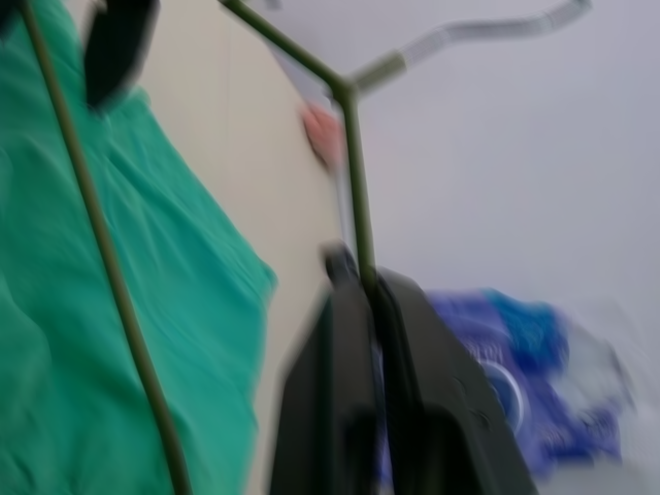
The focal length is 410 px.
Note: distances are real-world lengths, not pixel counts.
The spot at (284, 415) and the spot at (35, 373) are 19 cm apart.
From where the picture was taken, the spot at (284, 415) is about 6 cm away.
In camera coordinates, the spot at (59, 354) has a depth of 21 cm.
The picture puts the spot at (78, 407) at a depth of 21 cm.
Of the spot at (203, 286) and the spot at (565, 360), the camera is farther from the spot at (565, 360).
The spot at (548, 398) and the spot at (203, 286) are 41 cm apart.
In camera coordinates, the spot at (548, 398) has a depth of 48 cm.
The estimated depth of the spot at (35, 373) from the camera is 19 cm.
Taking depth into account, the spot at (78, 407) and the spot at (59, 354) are 3 cm apart.
